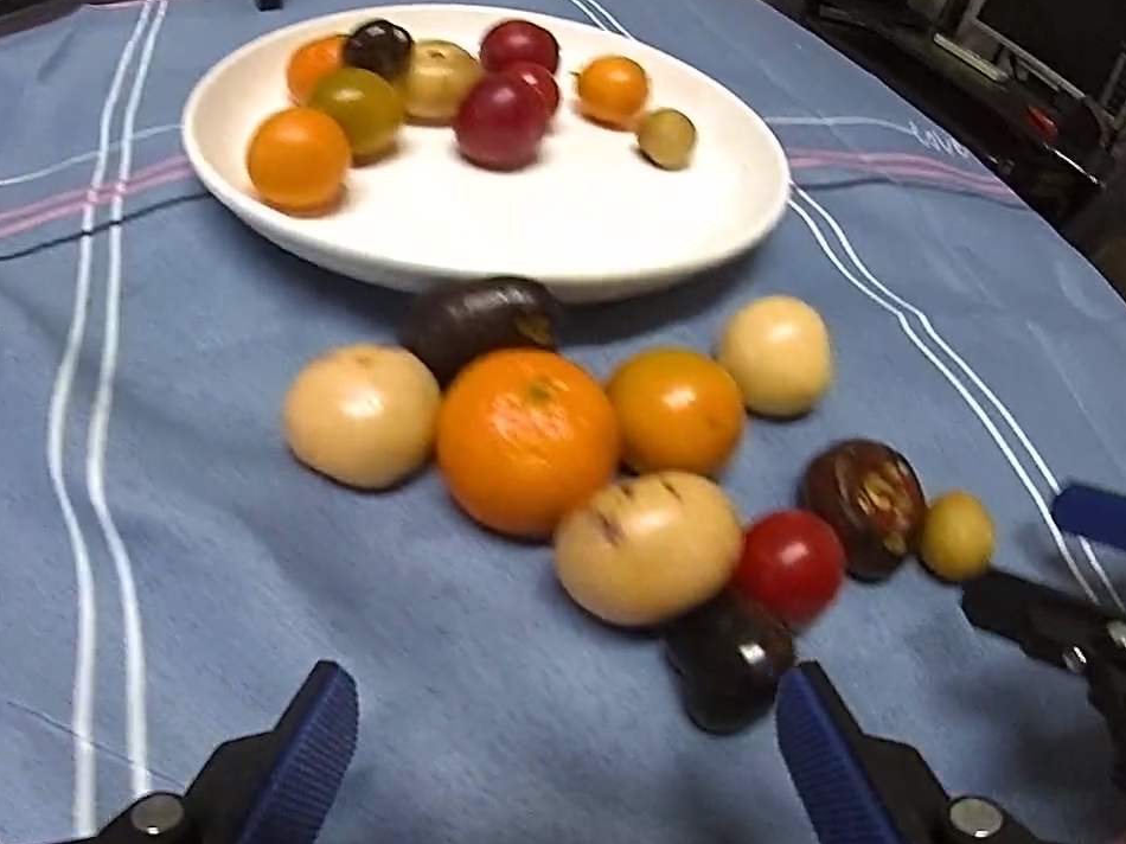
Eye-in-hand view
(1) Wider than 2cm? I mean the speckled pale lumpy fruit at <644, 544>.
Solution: yes
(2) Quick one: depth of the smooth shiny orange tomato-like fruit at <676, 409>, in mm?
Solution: approximately 188mm
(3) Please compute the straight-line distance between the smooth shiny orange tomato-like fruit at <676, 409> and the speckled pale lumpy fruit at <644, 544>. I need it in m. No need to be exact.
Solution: approximately 0.05m
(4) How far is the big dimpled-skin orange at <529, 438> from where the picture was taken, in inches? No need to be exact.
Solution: approximately 7in
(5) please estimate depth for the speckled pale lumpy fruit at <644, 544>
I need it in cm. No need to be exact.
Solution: approximately 15cm
